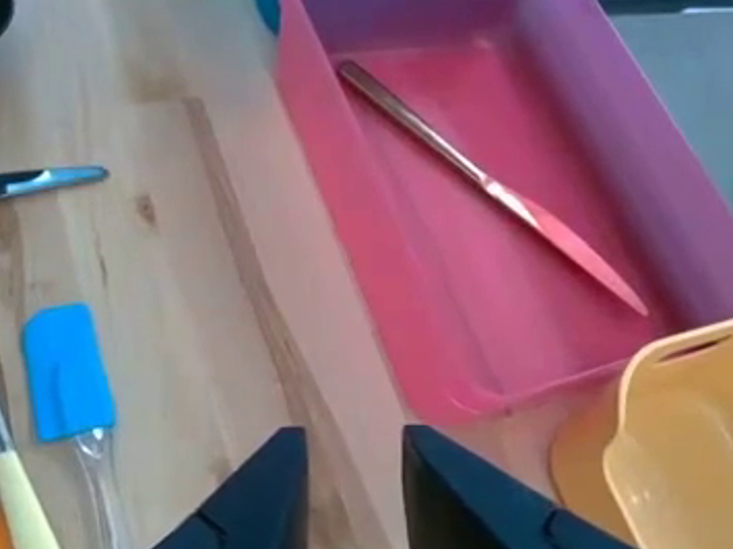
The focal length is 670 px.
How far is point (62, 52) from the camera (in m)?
0.365
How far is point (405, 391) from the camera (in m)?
0.325
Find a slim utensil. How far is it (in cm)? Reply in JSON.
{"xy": [546, 225], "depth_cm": 38.3}
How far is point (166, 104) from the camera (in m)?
0.367
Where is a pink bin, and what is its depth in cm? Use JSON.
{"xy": [496, 52], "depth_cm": 44.2}
